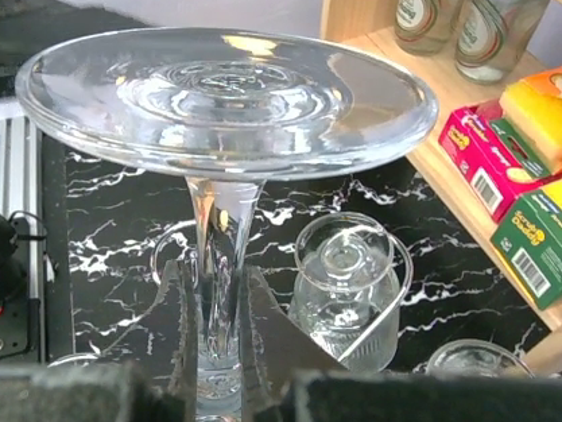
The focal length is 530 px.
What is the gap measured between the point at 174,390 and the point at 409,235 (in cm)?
68.0

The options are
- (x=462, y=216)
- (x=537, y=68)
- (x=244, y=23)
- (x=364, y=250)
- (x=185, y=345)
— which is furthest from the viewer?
(x=244, y=23)

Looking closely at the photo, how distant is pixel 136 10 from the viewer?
2.400 feet

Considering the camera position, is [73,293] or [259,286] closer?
[259,286]

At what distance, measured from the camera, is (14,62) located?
0.104 meters

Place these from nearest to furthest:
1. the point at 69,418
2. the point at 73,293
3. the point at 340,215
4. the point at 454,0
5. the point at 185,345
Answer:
the point at 69,418
the point at 185,345
the point at 454,0
the point at 73,293
the point at 340,215

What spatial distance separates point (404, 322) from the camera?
65.3 centimetres

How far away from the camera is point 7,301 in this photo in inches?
24.88

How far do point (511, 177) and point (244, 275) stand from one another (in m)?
0.384

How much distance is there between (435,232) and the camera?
2.393 feet

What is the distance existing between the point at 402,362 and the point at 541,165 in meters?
0.280

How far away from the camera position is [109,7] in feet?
2.347

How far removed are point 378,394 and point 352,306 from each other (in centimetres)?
28.9

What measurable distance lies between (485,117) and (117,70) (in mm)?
445

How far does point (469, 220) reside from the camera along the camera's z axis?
48.3cm

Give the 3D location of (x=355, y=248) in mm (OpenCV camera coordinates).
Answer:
(43, 22, 318)

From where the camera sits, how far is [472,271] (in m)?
0.697

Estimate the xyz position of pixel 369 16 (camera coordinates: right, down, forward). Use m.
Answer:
(0.100, -0.220, 0.608)

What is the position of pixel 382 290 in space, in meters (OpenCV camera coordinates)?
(0.058, 0.047, 0.315)

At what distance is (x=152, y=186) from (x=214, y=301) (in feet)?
2.177

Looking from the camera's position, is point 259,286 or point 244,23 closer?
point 259,286

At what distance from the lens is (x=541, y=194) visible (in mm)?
412

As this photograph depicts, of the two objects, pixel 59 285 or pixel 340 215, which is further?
pixel 340 215
